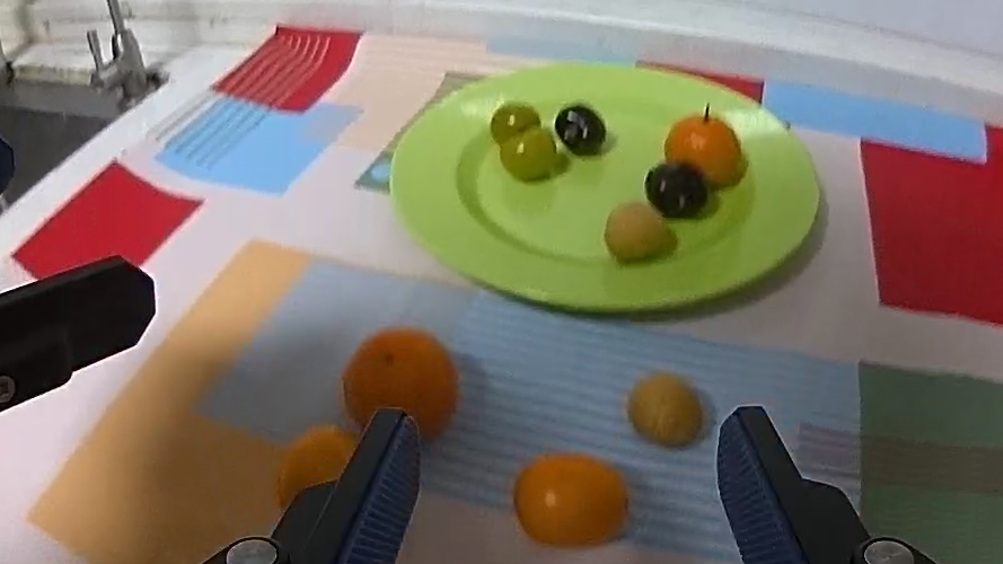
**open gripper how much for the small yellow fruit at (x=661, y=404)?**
approximately 1.0 inches

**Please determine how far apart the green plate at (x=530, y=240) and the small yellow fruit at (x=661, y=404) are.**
approximately 4.8 inches

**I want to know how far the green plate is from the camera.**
approximately 12.9 inches

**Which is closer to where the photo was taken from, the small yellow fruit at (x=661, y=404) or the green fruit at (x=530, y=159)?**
the small yellow fruit

